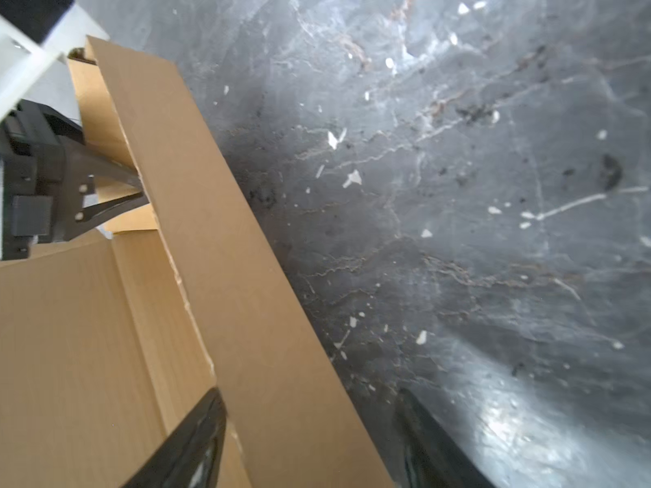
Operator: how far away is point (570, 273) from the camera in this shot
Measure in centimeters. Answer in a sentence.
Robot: The distance from the camera to point (570, 273) is 9.9 centimetres.
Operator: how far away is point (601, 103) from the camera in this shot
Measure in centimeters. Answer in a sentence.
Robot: The distance from the camera to point (601, 103) is 9.2 centimetres.
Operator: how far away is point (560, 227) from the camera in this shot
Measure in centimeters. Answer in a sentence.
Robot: The distance from the camera to point (560, 227) is 10.0 centimetres.
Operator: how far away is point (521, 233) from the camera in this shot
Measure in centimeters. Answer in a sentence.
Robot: The distance from the camera to point (521, 233) is 10.6 centimetres.
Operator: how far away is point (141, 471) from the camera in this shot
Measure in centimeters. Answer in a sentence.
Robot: The distance from the camera to point (141, 471) is 5.7 centimetres.
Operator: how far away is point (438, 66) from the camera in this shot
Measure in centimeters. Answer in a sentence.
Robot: The distance from the camera to point (438, 66) is 11.9 centimetres.
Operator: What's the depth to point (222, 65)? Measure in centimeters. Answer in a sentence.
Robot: The estimated depth of point (222, 65) from the camera is 20.6 centimetres.
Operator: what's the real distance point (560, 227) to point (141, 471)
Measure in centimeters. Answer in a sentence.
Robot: The vector from point (560, 227) to point (141, 471) has a length of 13.8 centimetres.
